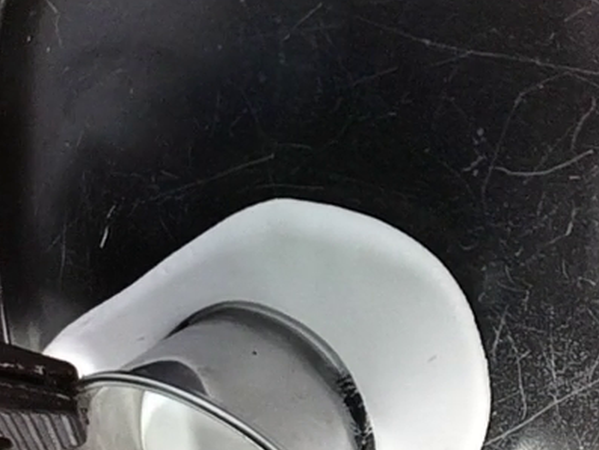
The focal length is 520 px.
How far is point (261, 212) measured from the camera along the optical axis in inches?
4.05

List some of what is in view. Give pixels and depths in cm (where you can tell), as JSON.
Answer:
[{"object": "ring", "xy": [260, 372]}, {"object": "flattened white dough sheet", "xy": [365, 295], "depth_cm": 10.1}]

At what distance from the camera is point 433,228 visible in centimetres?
9.1

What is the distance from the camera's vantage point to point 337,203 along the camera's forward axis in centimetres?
9.7

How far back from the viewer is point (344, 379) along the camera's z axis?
105 millimetres

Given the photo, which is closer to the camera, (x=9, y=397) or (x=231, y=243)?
(x=9, y=397)

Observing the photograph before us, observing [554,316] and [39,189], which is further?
[39,189]

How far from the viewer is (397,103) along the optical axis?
0.296 ft

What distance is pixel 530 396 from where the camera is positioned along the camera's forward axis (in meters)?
0.090

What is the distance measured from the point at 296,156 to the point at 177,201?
0.095 ft

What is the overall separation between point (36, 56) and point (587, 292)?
0.450 feet

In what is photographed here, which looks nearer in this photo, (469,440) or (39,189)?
(469,440)

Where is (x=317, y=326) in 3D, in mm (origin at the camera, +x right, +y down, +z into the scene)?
(4, 21, 105)

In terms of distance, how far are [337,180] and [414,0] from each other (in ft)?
0.119

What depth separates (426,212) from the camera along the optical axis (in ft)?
0.300

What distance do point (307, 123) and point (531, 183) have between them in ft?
0.140

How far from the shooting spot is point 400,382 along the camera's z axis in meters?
0.102

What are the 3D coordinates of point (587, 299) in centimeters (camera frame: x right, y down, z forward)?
(5.2, 1.4, 8.3)
